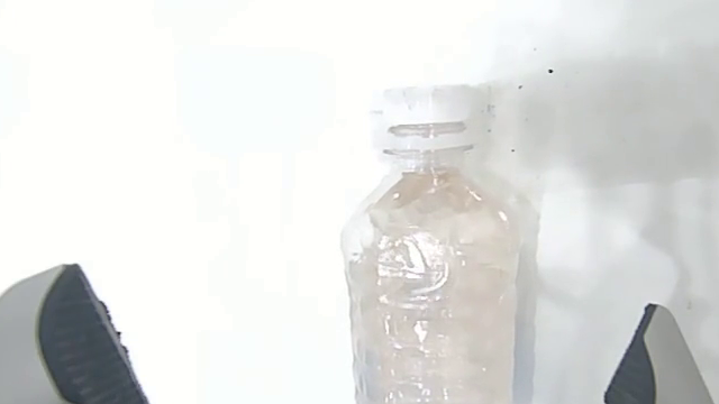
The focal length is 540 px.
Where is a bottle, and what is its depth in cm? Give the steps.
Location: (431, 247)
Endpoints: (352, 318), (515, 318)
Span in the image = 515 - 352 = 163 px
Physical span ≈ 6.3 cm
Distance = focal length * physical span / span in the image = 540 * 6.3 / 163 = 20.9 cm
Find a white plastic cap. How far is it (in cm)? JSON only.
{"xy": [417, 131], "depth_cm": 17.9}
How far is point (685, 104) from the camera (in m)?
0.190
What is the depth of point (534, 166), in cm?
21.2
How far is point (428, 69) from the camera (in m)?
0.208
